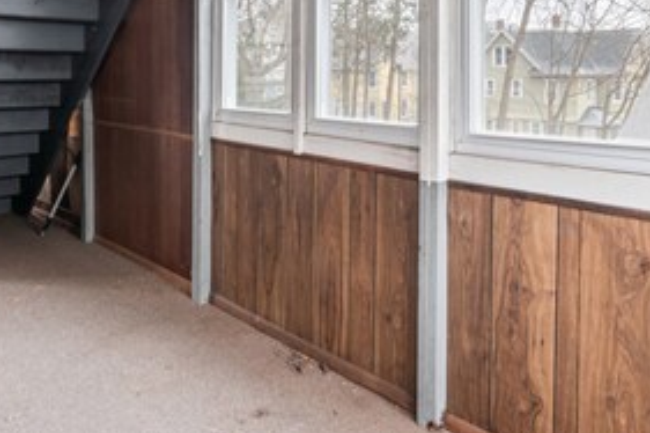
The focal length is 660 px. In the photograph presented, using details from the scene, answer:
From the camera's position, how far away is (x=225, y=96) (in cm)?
333

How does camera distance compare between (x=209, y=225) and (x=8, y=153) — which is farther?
(x=8, y=153)

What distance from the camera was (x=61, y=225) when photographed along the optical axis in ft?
16.2

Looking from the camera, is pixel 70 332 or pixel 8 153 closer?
pixel 70 332

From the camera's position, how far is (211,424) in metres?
2.41

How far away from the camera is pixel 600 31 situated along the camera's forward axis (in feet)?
6.27

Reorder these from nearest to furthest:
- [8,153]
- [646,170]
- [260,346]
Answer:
[646,170] < [260,346] < [8,153]

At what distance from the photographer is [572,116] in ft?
6.57

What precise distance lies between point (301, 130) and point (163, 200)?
4.38 ft

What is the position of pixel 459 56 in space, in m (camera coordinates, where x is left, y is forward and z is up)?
(-0.45, 2.20, 0.55)

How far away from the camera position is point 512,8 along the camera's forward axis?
2.10 meters

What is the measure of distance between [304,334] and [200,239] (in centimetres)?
85

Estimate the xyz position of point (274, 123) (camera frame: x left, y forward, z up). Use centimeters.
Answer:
(24, 303, 44)

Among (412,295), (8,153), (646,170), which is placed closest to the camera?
(646,170)

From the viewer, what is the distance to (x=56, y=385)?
8.72ft

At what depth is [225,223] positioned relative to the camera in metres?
3.39

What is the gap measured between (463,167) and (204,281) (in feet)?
5.81

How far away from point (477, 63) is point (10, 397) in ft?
6.85

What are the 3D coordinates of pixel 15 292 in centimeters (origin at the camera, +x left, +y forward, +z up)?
(168, 364, -39)

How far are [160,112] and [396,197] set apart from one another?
1.82 m

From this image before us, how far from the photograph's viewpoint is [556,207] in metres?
2.03

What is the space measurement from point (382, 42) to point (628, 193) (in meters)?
1.09
